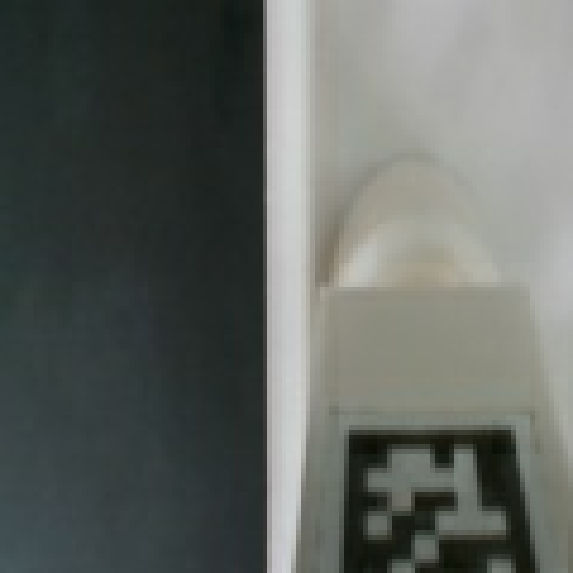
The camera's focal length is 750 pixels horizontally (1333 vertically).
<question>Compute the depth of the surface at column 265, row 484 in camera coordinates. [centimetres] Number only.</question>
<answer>16.1</answer>
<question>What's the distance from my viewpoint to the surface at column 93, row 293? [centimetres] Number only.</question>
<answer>15.9</answer>
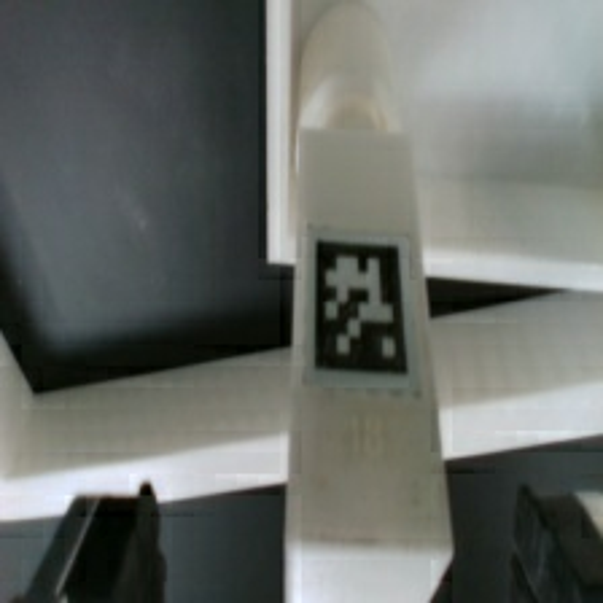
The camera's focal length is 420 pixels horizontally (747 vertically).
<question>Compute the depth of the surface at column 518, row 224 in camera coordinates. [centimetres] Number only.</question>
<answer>15.8</answer>
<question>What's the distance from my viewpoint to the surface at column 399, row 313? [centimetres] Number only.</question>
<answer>9.4</answer>
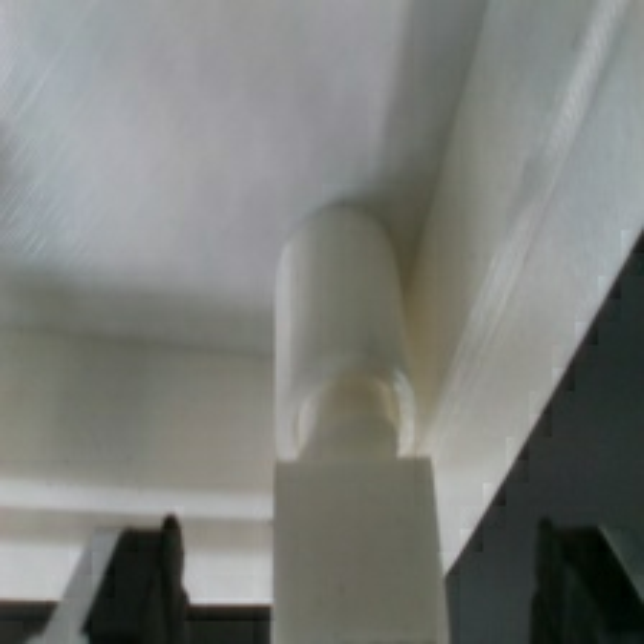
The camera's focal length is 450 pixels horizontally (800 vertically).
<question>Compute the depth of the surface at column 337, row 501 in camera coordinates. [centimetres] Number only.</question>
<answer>8.0</answer>
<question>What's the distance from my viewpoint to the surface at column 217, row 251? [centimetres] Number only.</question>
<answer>10.9</answer>
